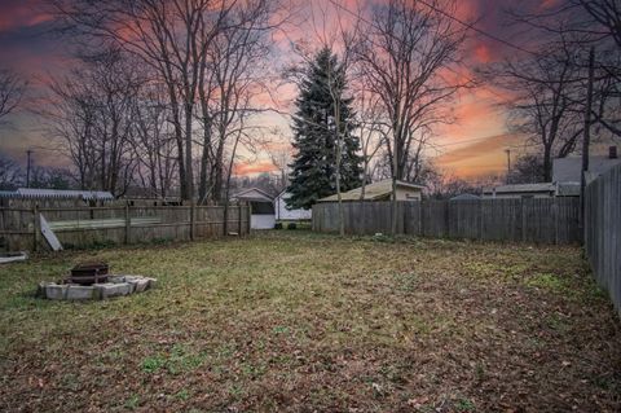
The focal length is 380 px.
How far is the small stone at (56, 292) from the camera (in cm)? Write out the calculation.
Endpoints: (45, 291), (67, 291)
Physical size ≈ 34.3 cm
Size in pixels = 67 - 45 = 22 px
Depth = focal length * physical size / size in pixels = 380 * 34.3 / 22 = 592.5 cm
